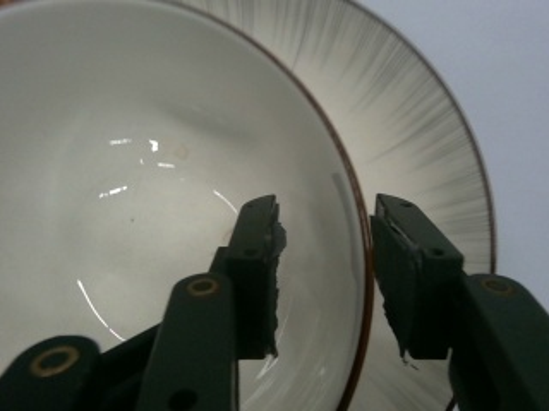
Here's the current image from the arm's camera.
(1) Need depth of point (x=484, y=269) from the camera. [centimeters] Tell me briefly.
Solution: Around 10.5 centimeters.
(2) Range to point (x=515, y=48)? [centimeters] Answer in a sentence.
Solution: Its depth is about 14.8 centimeters.
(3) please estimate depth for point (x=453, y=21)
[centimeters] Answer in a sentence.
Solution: The camera is 15.2 centimeters from point (x=453, y=21).
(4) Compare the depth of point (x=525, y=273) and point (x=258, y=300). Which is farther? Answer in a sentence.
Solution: Point (x=525, y=273), it's more distant.
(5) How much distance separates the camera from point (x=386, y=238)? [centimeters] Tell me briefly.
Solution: 8.3 centimeters from the camera.
